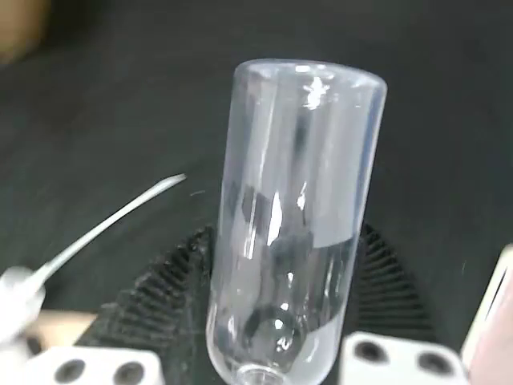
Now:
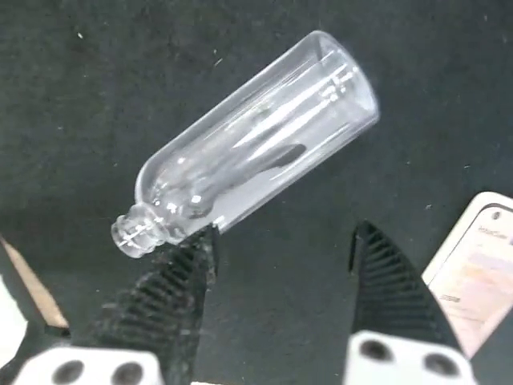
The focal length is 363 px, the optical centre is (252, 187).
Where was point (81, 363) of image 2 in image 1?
on the gripper
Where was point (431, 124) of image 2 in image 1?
[448, 203]
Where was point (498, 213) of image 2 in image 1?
out of view
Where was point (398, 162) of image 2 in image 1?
[429, 236]
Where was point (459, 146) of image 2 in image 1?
[476, 215]
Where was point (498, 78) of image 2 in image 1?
[493, 160]
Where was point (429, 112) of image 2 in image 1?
[444, 195]
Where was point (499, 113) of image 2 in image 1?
[501, 184]
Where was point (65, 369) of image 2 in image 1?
on the gripper
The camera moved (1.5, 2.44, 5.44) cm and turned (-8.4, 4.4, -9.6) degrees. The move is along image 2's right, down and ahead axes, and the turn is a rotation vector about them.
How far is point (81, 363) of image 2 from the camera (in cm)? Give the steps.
Same point in image 1: it moves with the camera, so can't triangulate
Depth by eye: about 7.3 cm
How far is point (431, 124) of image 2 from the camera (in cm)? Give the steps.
Same point in image 1: (448, 203)
Lens distortion: small
With the camera's turn undone = (448, 203) rotated by (8.4, -4.4, 9.6) degrees = (412, 179)
Shift in y = 179 - 124 = 55 px
Pixels from centre = 179 - 187 = -8 px
Depth = (focal length * move down - pixels from centre * move ahead) / shift = (363 * 2.44 - (-8) * 5.44) / 55 = (885.72 - (-43.52)) / 55 = 929.24 / 55 = 16.9 cm
